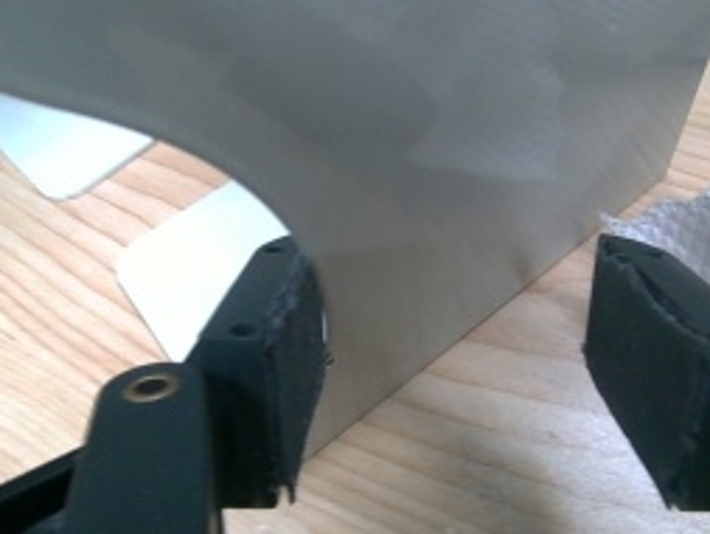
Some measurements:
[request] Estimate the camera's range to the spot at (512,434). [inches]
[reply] 5.3 in.
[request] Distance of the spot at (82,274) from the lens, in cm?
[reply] 18.2 cm.
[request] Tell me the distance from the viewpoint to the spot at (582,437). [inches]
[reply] 5.2 in.
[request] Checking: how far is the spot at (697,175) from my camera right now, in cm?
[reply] 16.6 cm.
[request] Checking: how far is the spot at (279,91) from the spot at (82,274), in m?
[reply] 0.134 m.
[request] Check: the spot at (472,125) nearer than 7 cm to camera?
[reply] No.
